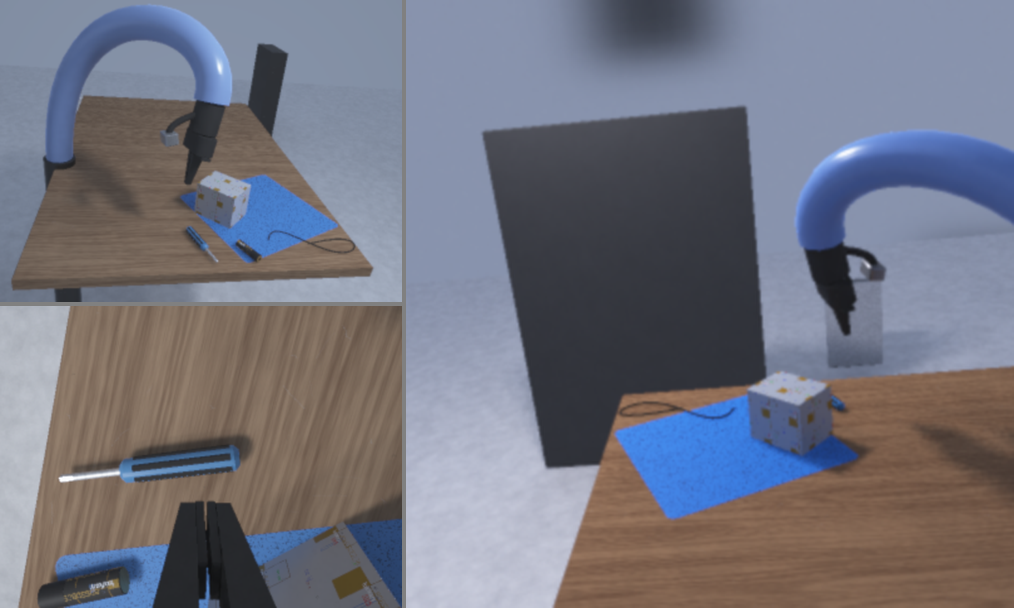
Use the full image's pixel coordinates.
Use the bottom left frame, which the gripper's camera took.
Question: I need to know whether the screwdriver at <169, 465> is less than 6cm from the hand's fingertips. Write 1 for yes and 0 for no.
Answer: 0

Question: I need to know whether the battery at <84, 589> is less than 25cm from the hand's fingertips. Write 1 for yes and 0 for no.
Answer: 1

